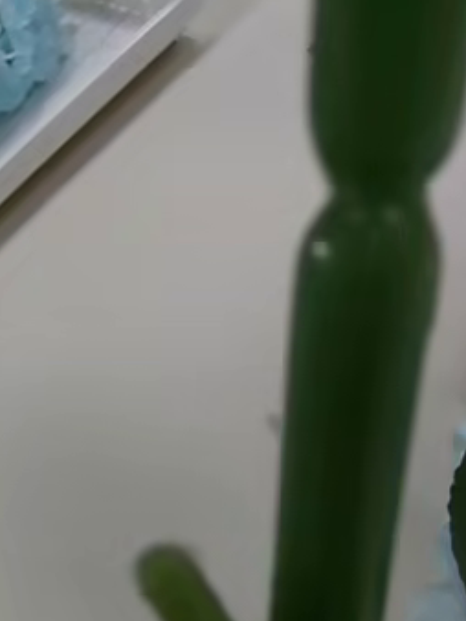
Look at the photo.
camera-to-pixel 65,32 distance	0.76 m
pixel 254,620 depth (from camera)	0.30 m
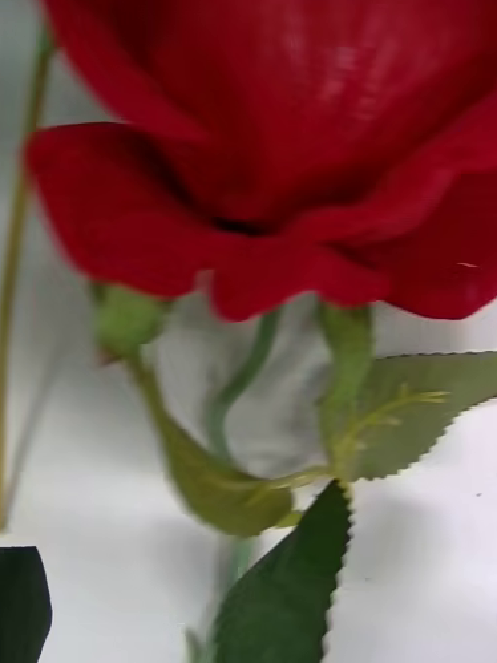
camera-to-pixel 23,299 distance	0.14 m
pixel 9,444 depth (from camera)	0.15 m
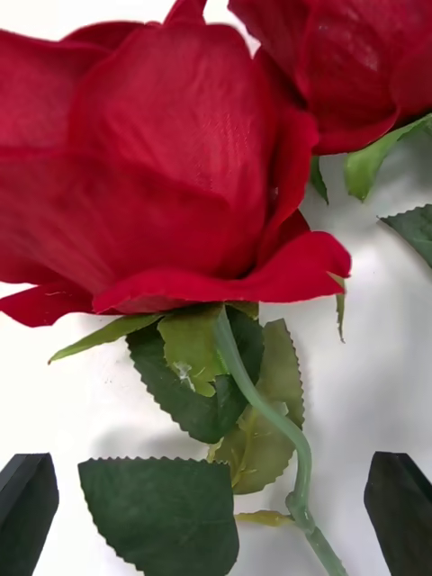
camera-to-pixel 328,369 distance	0.13 m
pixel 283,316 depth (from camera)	0.13 m
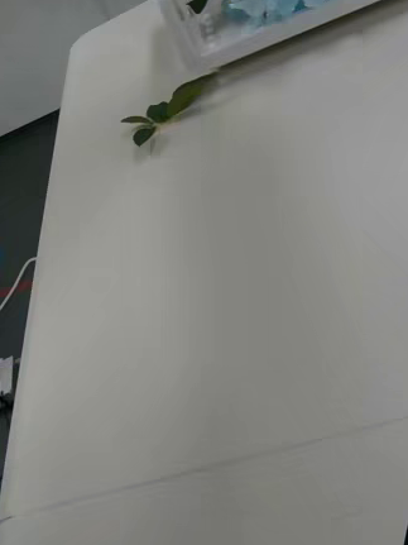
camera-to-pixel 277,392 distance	0.34 m
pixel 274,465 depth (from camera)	0.31 m
